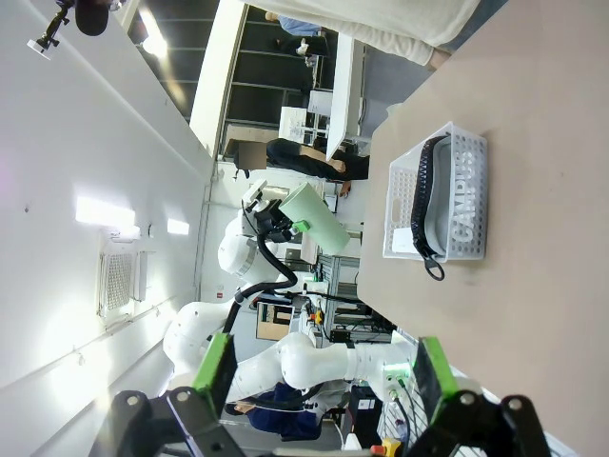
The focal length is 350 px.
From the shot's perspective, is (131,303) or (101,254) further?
(131,303)

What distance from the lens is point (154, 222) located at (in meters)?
4.84

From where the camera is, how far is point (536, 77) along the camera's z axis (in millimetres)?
367

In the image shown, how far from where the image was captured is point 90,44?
289.4 cm

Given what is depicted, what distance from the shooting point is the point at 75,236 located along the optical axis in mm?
3013

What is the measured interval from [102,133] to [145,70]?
4.740 feet

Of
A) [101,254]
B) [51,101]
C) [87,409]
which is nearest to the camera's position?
[51,101]

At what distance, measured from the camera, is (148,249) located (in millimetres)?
4642

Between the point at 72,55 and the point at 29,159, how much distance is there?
4.030ft

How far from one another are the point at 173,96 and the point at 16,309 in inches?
174.13

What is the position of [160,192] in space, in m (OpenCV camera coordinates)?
(-2.129, -0.713, 5.003)

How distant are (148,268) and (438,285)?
15.060 ft

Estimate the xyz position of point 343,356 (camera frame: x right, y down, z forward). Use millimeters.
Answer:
(143, 384, 1090)

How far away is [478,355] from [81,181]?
12.180 feet

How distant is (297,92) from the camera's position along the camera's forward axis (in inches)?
225.69

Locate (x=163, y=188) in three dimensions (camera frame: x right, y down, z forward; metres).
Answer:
(-2.119, -0.799, 5.090)

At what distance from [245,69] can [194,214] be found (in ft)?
9.41

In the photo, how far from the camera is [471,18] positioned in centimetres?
58.4

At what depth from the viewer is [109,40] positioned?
3237mm

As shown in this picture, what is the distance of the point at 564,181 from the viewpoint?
33.3 cm

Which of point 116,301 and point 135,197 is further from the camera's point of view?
point 135,197

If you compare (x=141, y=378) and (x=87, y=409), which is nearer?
(x=87, y=409)

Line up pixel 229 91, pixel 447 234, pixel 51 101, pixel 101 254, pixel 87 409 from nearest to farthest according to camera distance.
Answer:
pixel 447 234
pixel 51 101
pixel 87 409
pixel 101 254
pixel 229 91
